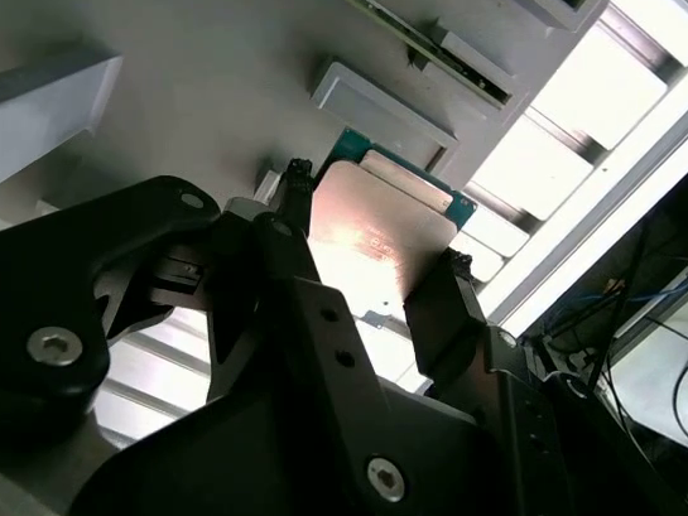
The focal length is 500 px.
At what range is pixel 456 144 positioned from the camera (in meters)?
0.19

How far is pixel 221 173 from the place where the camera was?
0.687 ft

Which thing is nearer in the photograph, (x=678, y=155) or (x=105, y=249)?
(x=105, y=249)

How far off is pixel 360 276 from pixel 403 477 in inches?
3.54

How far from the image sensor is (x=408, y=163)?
138mm

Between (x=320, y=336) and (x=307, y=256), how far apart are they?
0.03m

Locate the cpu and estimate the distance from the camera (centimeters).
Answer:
(373, 240), 14.4 centimeters

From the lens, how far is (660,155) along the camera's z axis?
0.714 ft

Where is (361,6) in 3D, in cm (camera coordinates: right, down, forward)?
(0.6, -8.3, 16.6)

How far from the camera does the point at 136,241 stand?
0.09 m

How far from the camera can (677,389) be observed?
1.27m

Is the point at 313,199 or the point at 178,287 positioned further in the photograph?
the point at 313,199

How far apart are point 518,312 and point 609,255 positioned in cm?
111.9

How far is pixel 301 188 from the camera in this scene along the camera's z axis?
0.13 meters

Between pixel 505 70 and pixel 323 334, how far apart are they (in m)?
0.15

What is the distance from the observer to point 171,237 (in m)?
0.10

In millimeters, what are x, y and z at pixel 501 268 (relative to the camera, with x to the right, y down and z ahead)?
(77, 5, 246)

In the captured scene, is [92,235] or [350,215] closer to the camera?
[92,235]
